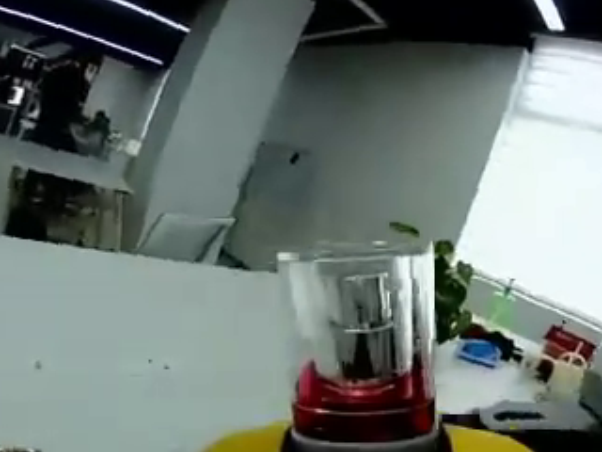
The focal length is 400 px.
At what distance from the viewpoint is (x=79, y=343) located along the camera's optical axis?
0.593 metres

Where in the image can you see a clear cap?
[360,309]

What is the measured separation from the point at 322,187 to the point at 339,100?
83.5 cm

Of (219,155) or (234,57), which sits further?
(219,155)

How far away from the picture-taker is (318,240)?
10.877ft

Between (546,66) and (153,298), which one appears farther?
(546,66)

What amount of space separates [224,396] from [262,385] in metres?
0.097

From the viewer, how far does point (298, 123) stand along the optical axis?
3807 millimetres

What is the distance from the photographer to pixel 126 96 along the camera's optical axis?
539.1 centimetres

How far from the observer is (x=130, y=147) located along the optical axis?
4.896 m

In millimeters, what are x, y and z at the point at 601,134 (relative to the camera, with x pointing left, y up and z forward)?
(-1820, 605, 1892)

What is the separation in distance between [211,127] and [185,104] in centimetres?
29.2

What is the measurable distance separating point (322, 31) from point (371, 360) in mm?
4277

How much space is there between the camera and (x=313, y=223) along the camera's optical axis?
11.150ft

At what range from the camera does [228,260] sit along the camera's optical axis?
4.149 meters

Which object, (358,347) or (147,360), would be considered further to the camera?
(147,360)

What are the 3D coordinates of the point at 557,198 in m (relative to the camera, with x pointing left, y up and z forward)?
(-1.559, 0.188, 2.061)

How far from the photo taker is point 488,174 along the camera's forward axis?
243.5cm
